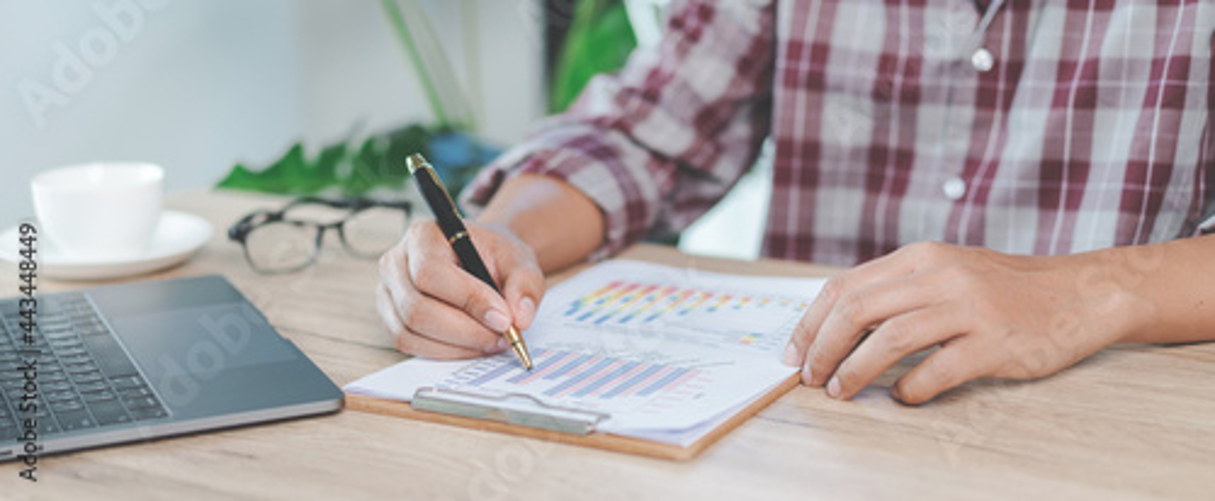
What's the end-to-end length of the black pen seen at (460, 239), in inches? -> around 5.7 inches
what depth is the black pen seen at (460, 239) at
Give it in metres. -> around 1.101 metres
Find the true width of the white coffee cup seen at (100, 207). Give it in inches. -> around 3.3 inches
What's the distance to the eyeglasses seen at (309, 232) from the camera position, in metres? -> around 1.409 metres
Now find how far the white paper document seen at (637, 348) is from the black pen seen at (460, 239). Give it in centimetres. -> around 12.5 centimetres
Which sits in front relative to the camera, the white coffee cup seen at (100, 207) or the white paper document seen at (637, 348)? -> the white paper document
